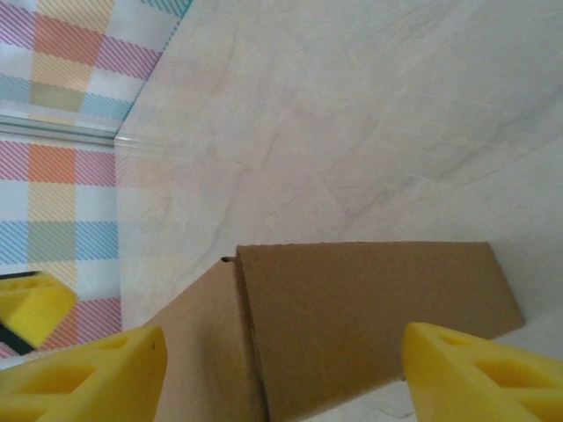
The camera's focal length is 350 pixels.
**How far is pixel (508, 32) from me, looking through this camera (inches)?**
Around 6.4 in

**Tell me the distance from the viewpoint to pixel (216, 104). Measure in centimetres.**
Around 39.3 cm

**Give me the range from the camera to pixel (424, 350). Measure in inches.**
Around 3.2 in

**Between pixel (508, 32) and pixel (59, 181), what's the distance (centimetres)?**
Around 85.0 cm

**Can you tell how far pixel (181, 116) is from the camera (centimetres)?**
Around 47.8 cm

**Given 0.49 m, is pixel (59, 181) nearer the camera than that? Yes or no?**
No

